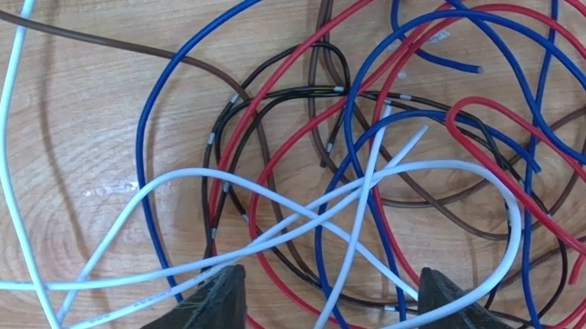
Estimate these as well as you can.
(1) At what distance from the camera does the spot at pixel (249, 306) appear, in cm?
Solution: I'd estimate 17 centimeters.
(2) Depth reading at the spot at pixel (584, 9), in cm?
Solution: Its depth is about 16 centimeters.
(3) How far is the spot at pixel (199, 249) away from the spot at pixel (249, 306), in cm?
Solution: Straight line: 2 centimeters.
(4) Give me the range from the camera to the spot at pixel (93, 182). [cm]
Solution: That's 16 centimeters.
(5) Taking 8 centimeters as the threshold, is the spot at pixel (265, 314) beyond it from the camera?
Solution: Yes
(6) Depth estimate for the spot at pixel (294, 108), please. [cm]
Solution: Looks like 16 centimeters.
(7) If I'm looking through this camera, how far away is the spot at pixel (199, 249), in cm?
Solution: It's roughly 17 centimeters from the lens.
(8) From where this photo was taken, how far away is the spot at pixel (537, 18), in cm?
Solution: The depth is 16 centimeters.
